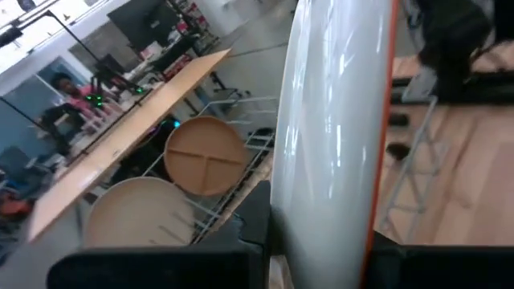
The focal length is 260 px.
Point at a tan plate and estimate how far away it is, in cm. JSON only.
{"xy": [206, 153], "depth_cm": 59.5}
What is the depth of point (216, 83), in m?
3.326
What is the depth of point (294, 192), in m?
0.076
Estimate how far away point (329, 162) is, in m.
0.067
